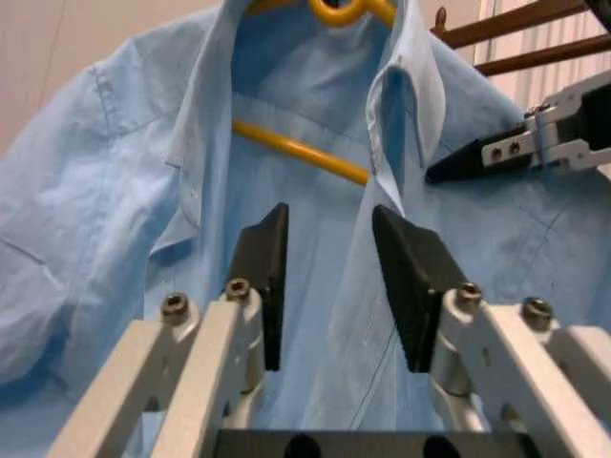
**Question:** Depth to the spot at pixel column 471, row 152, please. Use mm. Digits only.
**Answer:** 245

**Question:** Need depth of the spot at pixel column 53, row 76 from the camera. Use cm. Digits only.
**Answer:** 41.4

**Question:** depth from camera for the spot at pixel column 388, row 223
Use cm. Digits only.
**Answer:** 13.3

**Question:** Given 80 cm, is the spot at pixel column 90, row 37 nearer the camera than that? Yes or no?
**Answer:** Yes

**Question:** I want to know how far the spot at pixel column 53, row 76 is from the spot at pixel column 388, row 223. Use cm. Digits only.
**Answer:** 49.3

